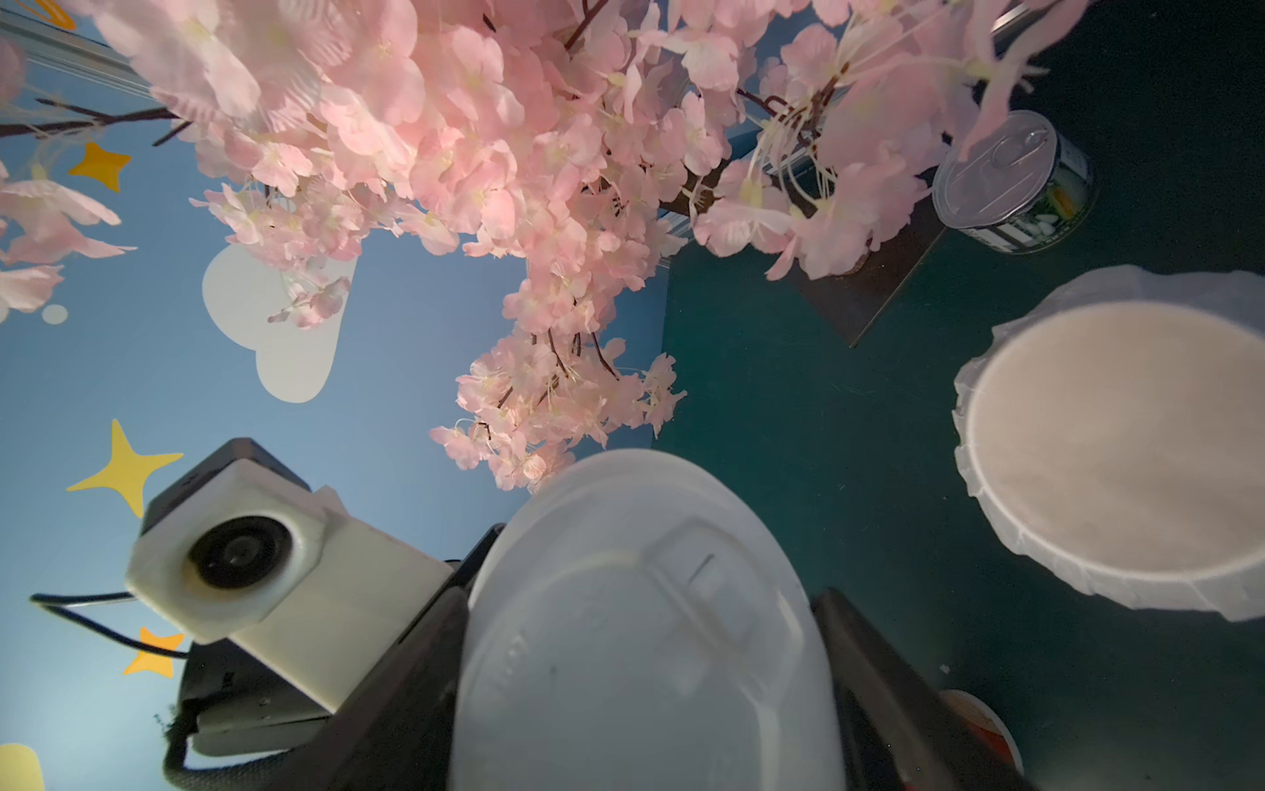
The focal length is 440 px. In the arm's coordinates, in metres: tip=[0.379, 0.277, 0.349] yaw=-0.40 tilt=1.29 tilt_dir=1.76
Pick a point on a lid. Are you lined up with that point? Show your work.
Lid: pixel (644, 657)
Where the gripper would land if lowered straight down: (634, 632)
Gap right in the image: about 0.013 m
Gap up in the image: about -0.002 m
Image right, in the arm's axes = (cos(yaw), sin(yaw)) = (cos(-0.40), sin(-0.40)) = (0.921, -0.389)
Image up, in the arm's axes = (-sin(yaw), cos(yaw)) = (0.389, 0.921)
Move = gap right * image right + gap up * image up = 0.013 * (0.921, -0.389) + (-0.002) * (0.389, 0.921) = (0.011, -0.007) m
Target = tip + move = (0.379, 0.277) + (0.011, -0.007) = (0.390, 0.270) m
Length of the move = sqrt(0.011^2 + (-0.007)^2) = 0.013 m
Lined up (within 0.02 m)? 0.013 < 0.02, so yes
